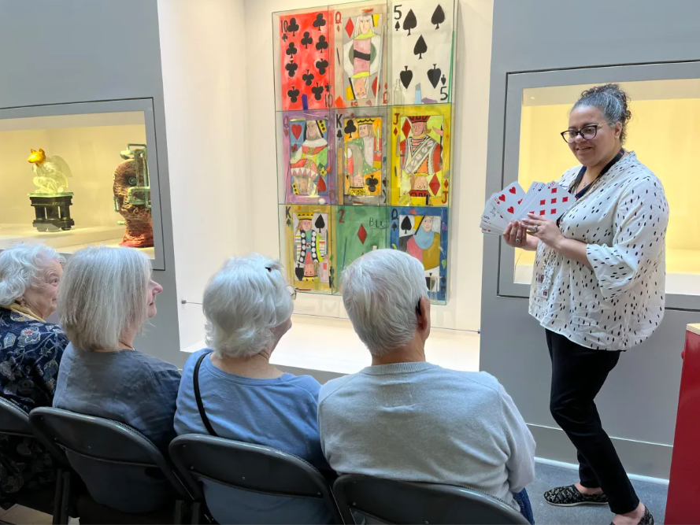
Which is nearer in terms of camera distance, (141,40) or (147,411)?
(147,411)

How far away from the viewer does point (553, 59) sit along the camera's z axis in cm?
236

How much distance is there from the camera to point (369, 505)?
117cm

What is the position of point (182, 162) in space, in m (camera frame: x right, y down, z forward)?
(-1.14, -0.68, 3.39)

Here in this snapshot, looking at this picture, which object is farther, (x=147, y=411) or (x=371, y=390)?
(x=147, y=411)

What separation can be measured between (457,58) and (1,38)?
3257 millimetres

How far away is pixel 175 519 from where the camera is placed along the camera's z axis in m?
1.51

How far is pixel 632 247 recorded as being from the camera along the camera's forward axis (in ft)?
5.63

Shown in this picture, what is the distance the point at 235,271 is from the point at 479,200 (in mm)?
2325

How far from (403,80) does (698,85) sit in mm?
1651

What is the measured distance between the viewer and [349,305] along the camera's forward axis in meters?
1.24

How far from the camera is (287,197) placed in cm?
370

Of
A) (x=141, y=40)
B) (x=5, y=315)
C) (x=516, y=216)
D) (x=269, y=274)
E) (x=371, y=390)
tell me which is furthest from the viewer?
(x=141, y=40)

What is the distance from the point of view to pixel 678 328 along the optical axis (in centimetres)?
231

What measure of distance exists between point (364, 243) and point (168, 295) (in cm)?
140

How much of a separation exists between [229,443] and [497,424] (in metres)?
0.63

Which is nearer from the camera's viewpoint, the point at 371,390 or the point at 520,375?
the point at 371,390

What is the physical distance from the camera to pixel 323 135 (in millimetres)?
3531

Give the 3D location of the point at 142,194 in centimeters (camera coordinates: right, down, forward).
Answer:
(-146, -48, 351)

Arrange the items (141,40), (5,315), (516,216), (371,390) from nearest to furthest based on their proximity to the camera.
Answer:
(371,390)
(5,315)
(516,216)
(141,40)

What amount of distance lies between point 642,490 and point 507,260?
4.09ft

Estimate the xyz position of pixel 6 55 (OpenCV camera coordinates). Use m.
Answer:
(-2.48, -1.50, 3.60)

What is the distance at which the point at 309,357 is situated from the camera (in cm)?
333
